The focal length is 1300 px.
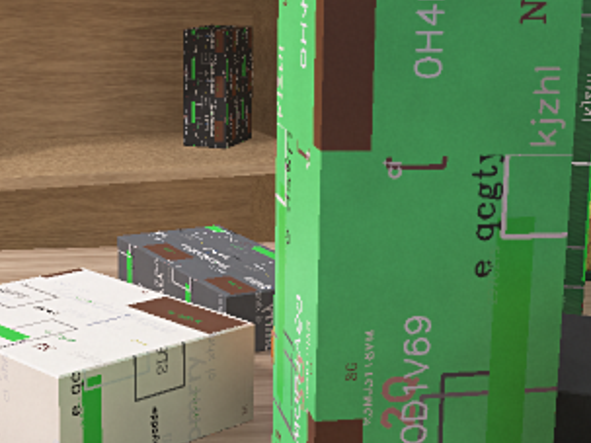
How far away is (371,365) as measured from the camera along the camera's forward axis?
35.3cm

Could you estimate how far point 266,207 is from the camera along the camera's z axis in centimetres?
185.2

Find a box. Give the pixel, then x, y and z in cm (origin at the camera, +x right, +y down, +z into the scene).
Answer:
(75, 369), at (-7.7, 5.2, 45.5)

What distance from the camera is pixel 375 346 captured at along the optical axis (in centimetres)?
35.2

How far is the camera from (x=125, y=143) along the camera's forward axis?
173.8 cm

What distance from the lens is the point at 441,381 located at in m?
0.358

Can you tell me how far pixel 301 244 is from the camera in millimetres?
365

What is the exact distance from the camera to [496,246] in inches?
13.88
